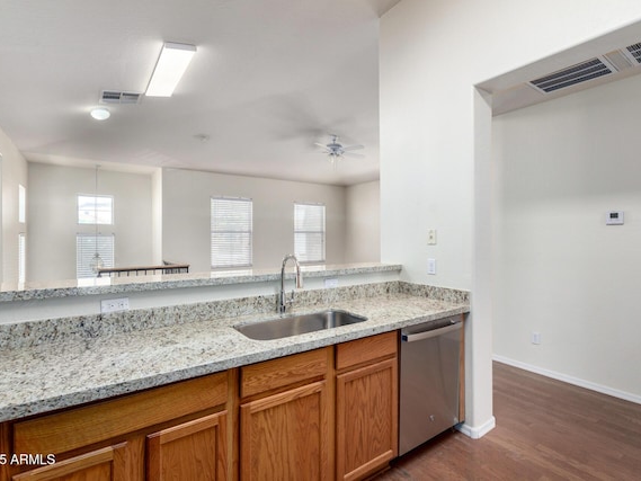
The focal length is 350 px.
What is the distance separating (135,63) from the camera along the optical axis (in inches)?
119

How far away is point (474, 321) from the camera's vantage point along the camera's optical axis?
2.23 metres

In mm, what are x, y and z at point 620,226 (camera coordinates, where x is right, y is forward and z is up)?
(2467, 2791, 110)

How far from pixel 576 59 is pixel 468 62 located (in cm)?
60

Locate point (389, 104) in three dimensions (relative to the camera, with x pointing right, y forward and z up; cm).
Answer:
(55, 278, 108)

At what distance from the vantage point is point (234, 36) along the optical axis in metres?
2.71

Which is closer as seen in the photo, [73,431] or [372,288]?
[73,431]

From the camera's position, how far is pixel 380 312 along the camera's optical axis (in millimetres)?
2058

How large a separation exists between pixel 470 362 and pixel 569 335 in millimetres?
1543

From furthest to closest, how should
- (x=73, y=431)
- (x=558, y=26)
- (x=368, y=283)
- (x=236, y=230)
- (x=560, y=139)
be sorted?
(x=236, y=230) > (x=560, y=139) > (x=368, y=283) > (x=558, y=26) > (x=73, y=431)

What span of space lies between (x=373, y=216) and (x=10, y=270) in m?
6.71

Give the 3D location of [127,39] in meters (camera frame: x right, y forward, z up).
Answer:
(-1.43, 2.69, 1.49)

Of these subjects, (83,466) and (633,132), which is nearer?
(83,466)

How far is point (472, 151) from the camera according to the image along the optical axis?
7.17 ft

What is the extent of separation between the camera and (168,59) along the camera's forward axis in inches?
116

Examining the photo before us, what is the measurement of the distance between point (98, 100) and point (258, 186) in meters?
4.45

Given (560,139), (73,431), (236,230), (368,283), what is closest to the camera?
(73,431)

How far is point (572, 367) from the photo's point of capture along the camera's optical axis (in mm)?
3065

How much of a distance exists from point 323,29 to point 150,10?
1.19 meters

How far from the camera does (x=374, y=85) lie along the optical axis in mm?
3515

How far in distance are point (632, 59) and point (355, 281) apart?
251 centimetres

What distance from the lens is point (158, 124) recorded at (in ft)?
14.9
